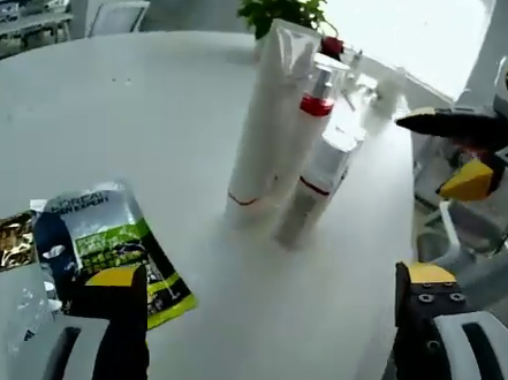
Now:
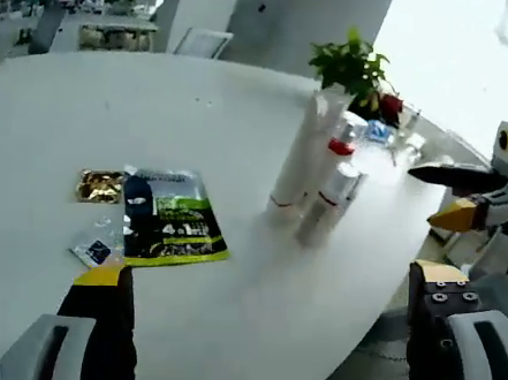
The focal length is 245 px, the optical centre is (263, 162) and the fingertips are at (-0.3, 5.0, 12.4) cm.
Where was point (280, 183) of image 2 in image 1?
[239, 173]
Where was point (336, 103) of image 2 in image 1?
[304, 42]
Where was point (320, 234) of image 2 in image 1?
[309, 229]
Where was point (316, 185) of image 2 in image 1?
[290, 165]
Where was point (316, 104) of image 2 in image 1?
[278, 47]
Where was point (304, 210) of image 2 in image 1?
[281, 201]
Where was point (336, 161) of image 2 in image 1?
[314, 127]
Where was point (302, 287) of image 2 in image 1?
[297, 305]
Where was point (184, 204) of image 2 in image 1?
[114, 238]
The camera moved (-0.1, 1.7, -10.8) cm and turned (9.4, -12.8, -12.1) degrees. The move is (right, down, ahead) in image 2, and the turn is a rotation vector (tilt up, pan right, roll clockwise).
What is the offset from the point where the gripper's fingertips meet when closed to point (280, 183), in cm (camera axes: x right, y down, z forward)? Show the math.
In image 1: (239, 173)
Lens distortion: small
Corrected for the turn = (239, 173) rotated by (-9.4, 12.8, 12.1) degrees = (288, 214)
Disparity in y = 214 - 183 = 31 px
Pixels from centre = 214 - 162 = 52 px
Depth = (focal length * move down - pixels from centre * move ahead) / disparity = (245 * 1.7 - 52 * (-10.8)) / 31 = (416.5 - (-561.6)) / 31 = 978.1 / 31 = 31.6 cm
Right of the camera = (x - centre x) * depth / focal length = (280 - 263) * 31.6 / 245 = 2.2 cm
Down from the camera = (y - centre y) * depth / focal length = (183 - 162) * 31.6 / 245 = 2.7 cm
From the fingertips = (right, down, depth) - fingertips = (2.2, 2.7, 31.6) - (-0.3, 5.0, 12.4) = (2.5, -2.3, 19.2) cm
Between the fingers? no
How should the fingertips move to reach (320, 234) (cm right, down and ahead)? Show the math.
In image 1: (309, 229)
Lens distortion: small
Corrected for the turn = (309, 229) rotated by (-9.4, 12.8, 12.1) degrees = (352, 297)
Disparity in y = 297 - 234 = 63 px
Pixels from centre = 297 - 162 = 135 px
Depth = (focal length * move down - pixels from centre * move ahead) / disparity = (245 * 1.7 - 135 * (-10.8)) / 63 = (416.5 - (-1458)) / 63 = 1874.5 / 63 = 29.8 cm
Right of the camera: about 7.3 cm
Down from the camera: about 9.2 cm
From the fingertips = (right, down, depth) - fingertips = (7.3, 9.2, 29.8) - (-0.3, 5.0, 12.4) = (7.6, 4.2, 17.4) cm
Between the fingers? no
